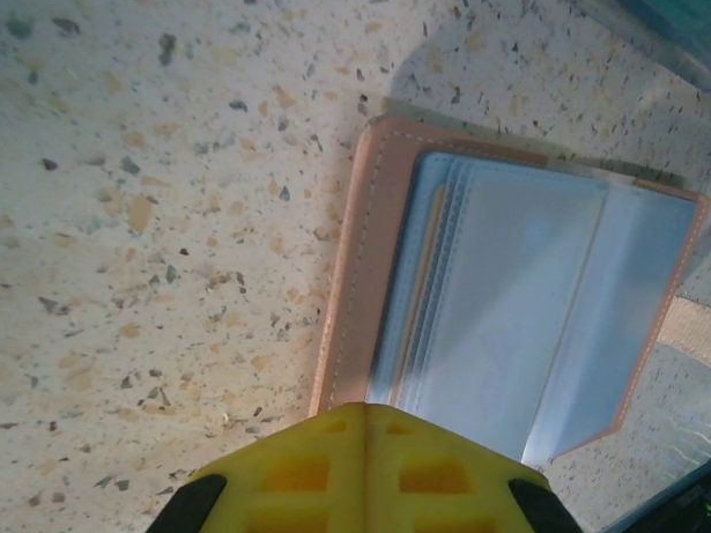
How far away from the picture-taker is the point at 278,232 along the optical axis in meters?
0.084

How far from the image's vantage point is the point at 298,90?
0.254 ft

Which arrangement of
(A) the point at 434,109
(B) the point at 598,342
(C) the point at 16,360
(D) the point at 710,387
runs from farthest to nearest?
1. (D) the point at 710,387
2. (B) the point at 598,342
3. (A) the point at 434,109
4. (C) the point at 16,360

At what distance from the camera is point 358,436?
76 mm

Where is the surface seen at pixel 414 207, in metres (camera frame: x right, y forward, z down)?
(0.012, 0.089, -0.012)

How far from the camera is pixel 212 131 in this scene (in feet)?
0.236

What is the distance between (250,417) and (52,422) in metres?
0.035

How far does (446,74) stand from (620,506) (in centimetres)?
29.1

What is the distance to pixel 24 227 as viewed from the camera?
0.204 ft

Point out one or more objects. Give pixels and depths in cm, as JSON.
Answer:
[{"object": "brown card holder", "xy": [349, 300], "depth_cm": 9.1}]

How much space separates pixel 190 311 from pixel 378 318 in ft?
0.122

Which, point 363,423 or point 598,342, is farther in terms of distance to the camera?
point 598,342

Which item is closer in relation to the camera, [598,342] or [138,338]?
[138,338]

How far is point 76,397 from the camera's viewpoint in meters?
0.073

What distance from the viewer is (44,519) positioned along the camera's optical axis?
0.077 m

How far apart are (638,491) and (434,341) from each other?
271mm

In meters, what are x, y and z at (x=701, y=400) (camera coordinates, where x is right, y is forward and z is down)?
(0.228, 0.292, 0.089)

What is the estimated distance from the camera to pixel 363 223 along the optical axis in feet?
0.284
